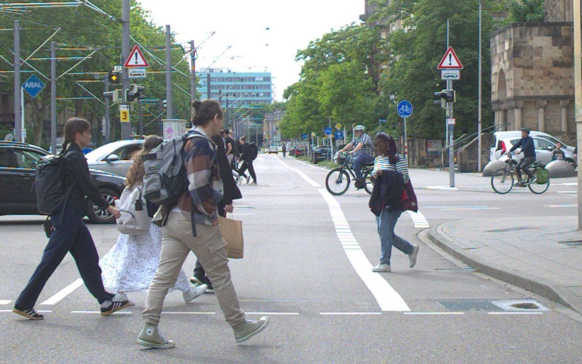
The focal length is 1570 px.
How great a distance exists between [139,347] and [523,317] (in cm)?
376

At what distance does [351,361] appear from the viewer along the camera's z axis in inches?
414

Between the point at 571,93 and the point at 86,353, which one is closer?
the point at 86,353

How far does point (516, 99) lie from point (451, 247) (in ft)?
183

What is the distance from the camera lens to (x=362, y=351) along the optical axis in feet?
36.3

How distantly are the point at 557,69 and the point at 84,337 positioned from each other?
6314 cm

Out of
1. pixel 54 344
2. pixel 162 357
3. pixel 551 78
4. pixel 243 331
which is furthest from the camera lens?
pixel 551 78

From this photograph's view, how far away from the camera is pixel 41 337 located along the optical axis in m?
11.7

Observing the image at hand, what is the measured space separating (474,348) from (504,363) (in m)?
0.75

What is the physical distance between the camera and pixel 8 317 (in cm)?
1306

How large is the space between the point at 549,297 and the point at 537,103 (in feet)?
193

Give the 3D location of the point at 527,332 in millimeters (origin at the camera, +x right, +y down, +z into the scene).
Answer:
(1842, 1162, 12269)

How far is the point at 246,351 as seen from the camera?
11052mm

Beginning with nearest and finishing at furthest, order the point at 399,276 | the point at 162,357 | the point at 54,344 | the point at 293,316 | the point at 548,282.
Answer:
the point at 162,357, the point at 54,344, the point at 293,316, the point at 548,282, the point at 399,276

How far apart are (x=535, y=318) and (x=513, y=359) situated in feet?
9.30

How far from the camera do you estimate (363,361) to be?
10.7m

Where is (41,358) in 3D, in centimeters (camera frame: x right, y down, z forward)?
(-167, 118, 1057)

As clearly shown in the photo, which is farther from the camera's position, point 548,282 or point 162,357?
point 548,282

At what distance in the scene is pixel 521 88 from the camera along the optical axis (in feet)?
245

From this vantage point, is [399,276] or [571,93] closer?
[399,276]

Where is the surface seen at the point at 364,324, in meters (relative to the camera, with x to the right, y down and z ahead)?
(0.60, 1.15, 12.80)

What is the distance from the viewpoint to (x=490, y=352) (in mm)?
11028

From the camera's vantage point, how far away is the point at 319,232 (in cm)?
2616
